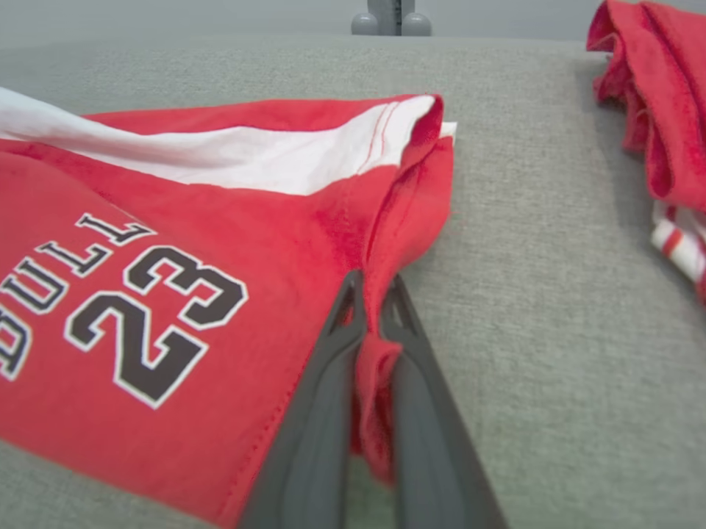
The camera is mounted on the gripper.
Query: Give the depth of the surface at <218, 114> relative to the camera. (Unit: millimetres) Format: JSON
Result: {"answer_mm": 171}
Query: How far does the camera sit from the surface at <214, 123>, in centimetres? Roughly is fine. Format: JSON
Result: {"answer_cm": 17}
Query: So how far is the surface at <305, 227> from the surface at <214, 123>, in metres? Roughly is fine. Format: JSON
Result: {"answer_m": 0.08}
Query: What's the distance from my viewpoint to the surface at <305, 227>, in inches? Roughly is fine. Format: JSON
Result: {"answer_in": 5}
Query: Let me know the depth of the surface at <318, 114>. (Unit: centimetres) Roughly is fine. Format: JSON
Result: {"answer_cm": 16}
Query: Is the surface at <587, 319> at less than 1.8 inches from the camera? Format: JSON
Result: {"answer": false}
